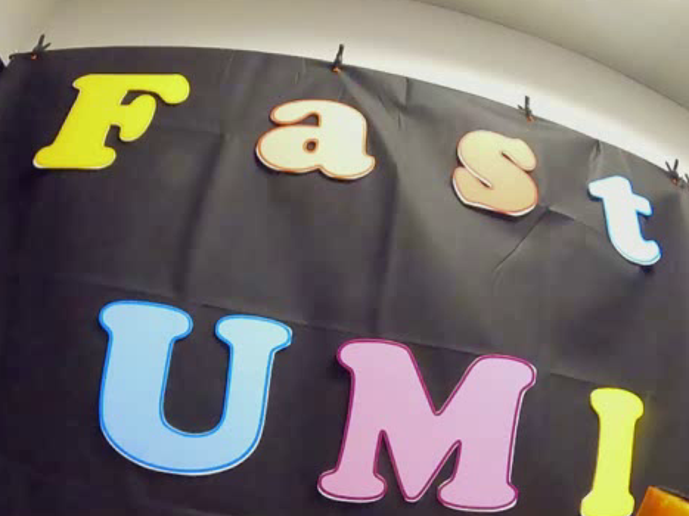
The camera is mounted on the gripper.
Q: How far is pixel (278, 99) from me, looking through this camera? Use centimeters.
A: 93.4
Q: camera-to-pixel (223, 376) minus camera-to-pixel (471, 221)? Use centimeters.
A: -20.3
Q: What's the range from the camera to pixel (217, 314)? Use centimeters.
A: 72.4
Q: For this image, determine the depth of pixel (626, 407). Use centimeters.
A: 74.7
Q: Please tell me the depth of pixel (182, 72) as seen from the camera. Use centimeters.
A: 94.0
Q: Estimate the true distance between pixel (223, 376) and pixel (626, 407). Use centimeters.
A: 74.4
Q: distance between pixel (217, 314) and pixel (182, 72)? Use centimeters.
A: 64.0
